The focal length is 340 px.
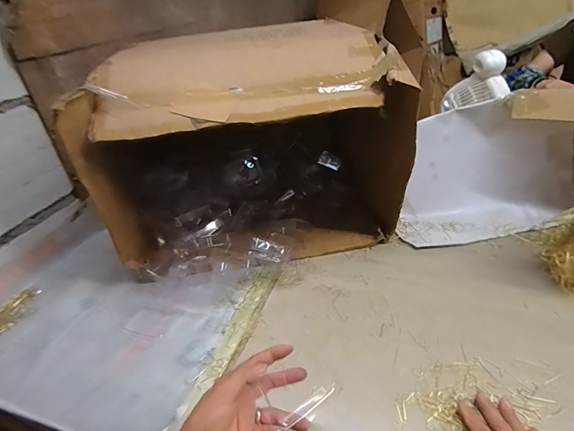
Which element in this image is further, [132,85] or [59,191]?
[59,191]

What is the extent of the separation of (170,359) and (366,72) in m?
0.59

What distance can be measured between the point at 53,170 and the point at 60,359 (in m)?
0.40

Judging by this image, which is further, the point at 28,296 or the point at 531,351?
the point at 28,296

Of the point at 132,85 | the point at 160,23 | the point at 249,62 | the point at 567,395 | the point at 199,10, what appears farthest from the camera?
the point at 199,10

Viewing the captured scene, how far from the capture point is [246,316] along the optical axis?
585 millimetres

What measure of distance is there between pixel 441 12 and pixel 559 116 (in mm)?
1490

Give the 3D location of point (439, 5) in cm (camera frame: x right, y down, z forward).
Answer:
(79.0, -108.6, 179.8)

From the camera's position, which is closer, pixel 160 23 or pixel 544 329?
pixel 544 329

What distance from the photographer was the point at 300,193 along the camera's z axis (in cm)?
87.1

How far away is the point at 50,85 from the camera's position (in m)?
0.70

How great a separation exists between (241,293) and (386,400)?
30.6 cm

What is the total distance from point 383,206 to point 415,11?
4.506ft

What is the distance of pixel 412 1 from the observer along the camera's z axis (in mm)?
1597

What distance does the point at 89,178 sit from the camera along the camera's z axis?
548 mm

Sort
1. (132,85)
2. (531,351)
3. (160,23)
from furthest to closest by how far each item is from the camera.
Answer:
1. (160,23)
2. (132,85)
3. (531,351)

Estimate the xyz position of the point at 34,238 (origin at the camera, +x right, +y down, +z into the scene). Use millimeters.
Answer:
(-529, 49, 699)

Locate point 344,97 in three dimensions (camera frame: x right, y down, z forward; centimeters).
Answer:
(9.7, -20.1, 58.5)

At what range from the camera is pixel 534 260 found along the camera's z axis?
2.099 feet

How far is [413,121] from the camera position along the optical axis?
589 mm

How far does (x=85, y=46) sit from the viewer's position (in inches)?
29.81

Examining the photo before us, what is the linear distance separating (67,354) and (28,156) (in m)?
0.40

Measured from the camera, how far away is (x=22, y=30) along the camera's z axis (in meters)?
0.62
